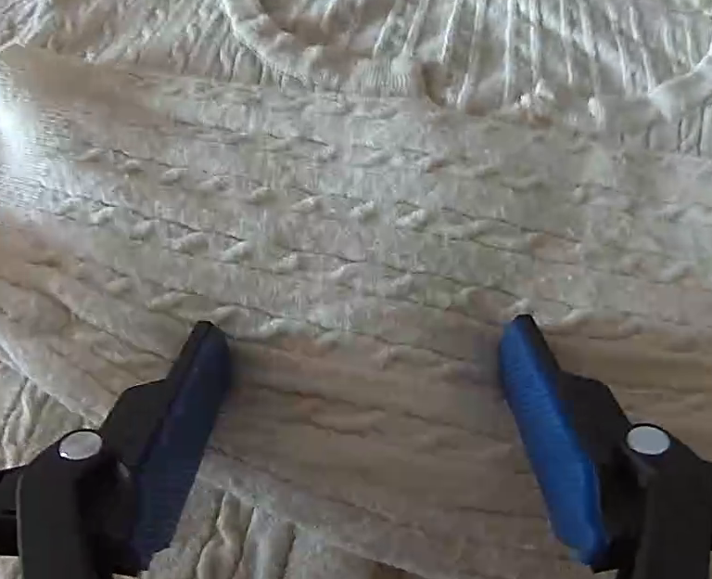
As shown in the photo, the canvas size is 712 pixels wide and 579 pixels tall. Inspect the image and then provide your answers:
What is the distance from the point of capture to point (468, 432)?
0.375ft

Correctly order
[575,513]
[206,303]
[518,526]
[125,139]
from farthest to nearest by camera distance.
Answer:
[125,139] > [206,303] > [518,526] > [575,513]

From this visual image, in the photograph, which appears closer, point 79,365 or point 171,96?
point 79,365

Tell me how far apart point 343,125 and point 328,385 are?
7.5 centimetres

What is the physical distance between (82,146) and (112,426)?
96 mm

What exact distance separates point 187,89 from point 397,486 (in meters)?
0.13

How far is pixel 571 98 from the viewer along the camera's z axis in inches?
6.24

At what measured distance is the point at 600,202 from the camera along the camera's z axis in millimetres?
143

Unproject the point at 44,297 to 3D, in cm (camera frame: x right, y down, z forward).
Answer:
(-7.7, 0.5, 12.7)

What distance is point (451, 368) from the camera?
12.1 cm

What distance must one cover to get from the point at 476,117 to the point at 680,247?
0.227 ft

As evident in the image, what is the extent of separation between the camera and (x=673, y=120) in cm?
15.5

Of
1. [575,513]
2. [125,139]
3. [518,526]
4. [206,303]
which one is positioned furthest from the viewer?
[125,139]

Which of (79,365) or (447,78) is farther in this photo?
(447,78)

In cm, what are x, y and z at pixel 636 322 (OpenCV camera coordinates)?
(6.7, 1.0, 12.7)

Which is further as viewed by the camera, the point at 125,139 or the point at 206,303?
the point at 125,139

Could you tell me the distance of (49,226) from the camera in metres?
0.14

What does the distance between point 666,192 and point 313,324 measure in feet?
0.34

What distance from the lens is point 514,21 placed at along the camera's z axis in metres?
0.18

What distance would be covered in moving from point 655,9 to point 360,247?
5.82 inches

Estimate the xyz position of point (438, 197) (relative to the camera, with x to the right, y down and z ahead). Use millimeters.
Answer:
(21, -23, 144)

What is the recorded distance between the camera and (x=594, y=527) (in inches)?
2.64

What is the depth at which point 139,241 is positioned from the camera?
0.13 m
